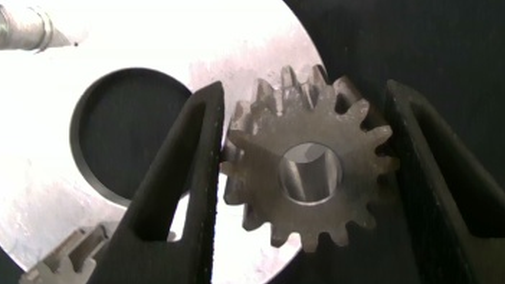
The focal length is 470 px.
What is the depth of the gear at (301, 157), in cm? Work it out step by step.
Physical size ≈ 3.6 cm
Endpoints: (229, 129), (379, 188)
Apparent size = √((379 − 229)² + (188 − 129)²) = 161 px
Distance = focal length × physical size / apparent size = 470 × 3.6 / 161 = 10.5 cm
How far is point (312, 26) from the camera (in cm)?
16.4
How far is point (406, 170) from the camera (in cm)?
10.0
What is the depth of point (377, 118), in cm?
10.7
